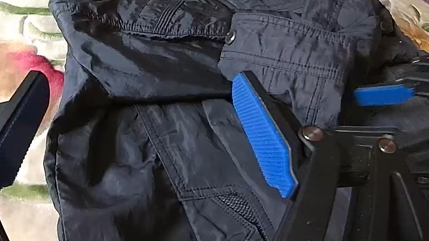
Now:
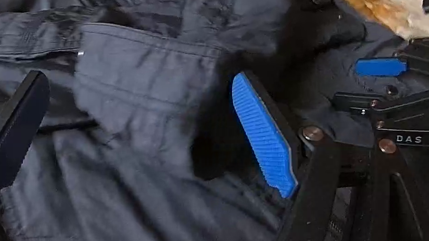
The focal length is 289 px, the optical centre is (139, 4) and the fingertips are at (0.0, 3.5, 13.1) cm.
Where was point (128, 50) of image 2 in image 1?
[287, 33]
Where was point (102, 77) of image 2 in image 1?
[264, 53]
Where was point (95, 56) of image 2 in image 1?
[256, 37]
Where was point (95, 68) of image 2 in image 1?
[256, 46]
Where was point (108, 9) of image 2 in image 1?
[227, 9]
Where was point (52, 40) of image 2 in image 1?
[189, 25]
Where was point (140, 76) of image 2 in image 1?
[299, 52]
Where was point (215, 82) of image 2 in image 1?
[352, 60]
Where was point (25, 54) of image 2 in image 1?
[163, 34]
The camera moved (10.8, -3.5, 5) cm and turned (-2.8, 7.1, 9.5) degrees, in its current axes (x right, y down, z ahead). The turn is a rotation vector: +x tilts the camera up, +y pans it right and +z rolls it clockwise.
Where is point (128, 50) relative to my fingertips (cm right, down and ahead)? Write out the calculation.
In image 1: (287, 33)
Lens distortion: too large to triangulate
Depth by eye ≈ 18.7 cm
Right of the camera = (x - centre x) · depth / focal length = (128 - 139) · 18.7 / 289 = -0.7 cm
Down from the camera = (y - centre y) · depth / focal length = (50 - 4) · 18.7 / 289 = 3.0 cm
From the fingertips = (right, down, depth) - fingertips = (-0.7, 3.0, 18.7) - (0.0, 3.5, 13.1) = (-0.7, -0.5, 5.6) cm
Would the fingertips close on that exact spot? no
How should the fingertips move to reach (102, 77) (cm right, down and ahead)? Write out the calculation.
In image 1: (264, 53)
Lens distortion: too large to triangulate
Depth by eye ≈ 19.3 cm
Right of the camera = (x - centre x) · depth / focal length = (102 - 139) · 19.3 / 289 = -2.5 cm
Down from the camera = (y - centre y) · depth / focal length = (77 - 4) · 19.3 / 289 = 4.9 cm
From the fingertips = (right, down, depth) - fingertips = (-2.5, 4.9, 19.3) - (0.0, 3.5, 13.1) = (-2.5, 1.4, 6.2) cm
Would the fingertips close on that exact spot? no
